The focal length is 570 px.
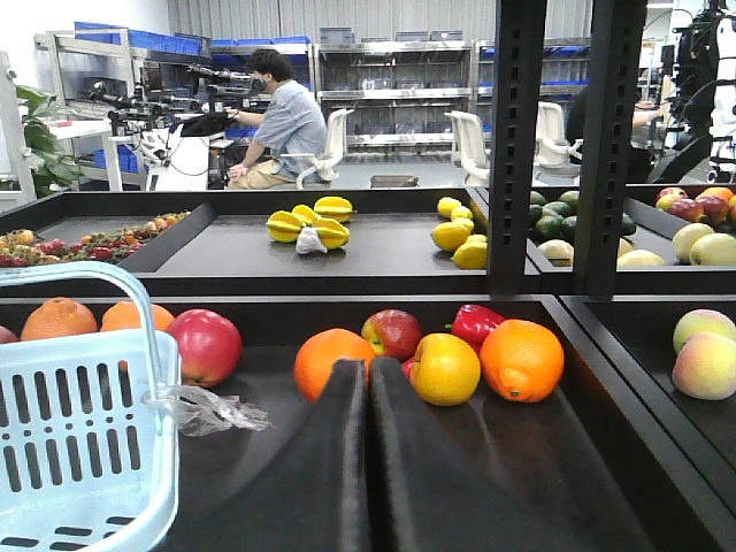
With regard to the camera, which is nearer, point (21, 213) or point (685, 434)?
point (685, 434)

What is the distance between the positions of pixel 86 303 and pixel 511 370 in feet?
1.93

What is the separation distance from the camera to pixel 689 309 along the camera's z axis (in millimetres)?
787

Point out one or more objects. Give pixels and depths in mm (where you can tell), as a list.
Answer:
- red pepper (477, 326): 744 mm
- seated person (282, 121)
- yellow apple (447, 368): 635 mm

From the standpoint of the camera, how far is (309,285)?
0.91 meters

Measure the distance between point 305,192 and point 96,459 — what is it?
113.4 cm

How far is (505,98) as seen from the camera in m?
0.76

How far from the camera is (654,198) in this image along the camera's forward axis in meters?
1.53

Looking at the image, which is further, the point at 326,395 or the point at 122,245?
the point at 122,245

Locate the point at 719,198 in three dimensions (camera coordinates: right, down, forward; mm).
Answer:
(814, -154, 1364)

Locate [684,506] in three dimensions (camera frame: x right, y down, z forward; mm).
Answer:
(227, 179, 424)

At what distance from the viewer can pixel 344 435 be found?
8.6 cm

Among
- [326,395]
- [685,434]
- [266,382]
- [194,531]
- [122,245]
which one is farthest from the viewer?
[122,245]

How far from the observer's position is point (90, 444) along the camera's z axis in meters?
0.51

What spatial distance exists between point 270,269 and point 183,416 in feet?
2.53

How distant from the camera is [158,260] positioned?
1192 mm

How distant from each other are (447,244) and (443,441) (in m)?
1.15

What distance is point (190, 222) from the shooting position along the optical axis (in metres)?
1.41
